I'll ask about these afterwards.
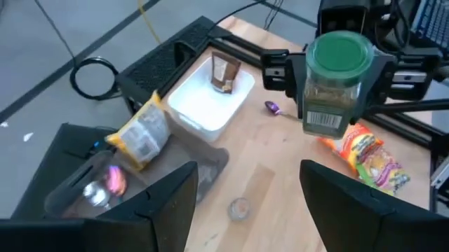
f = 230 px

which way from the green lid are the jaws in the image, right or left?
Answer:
Left
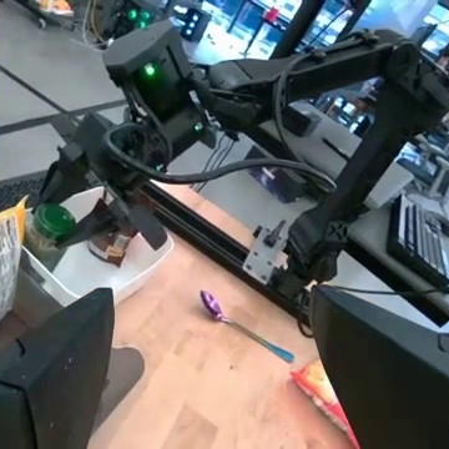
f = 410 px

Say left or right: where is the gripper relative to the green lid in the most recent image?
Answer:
Right
